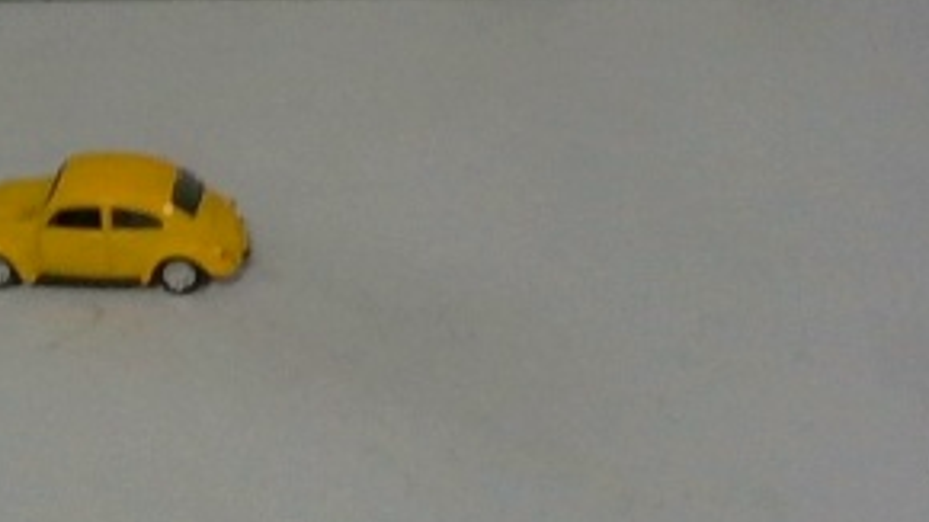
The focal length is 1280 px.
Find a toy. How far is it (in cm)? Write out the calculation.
Position in the image: (107, 228)
Endpoints: (101, 284), (106, 153)
Size in the image = √((106 - 101)² + (284 - 153)²) = 131 px
True size ≈ 5.0 cm
Distance = focal length · true size / size in the image = 1280 · 5.0 / 131 = 48.9 cm
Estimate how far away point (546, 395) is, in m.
0.476
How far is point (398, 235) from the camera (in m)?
0.570
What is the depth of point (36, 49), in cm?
72.1
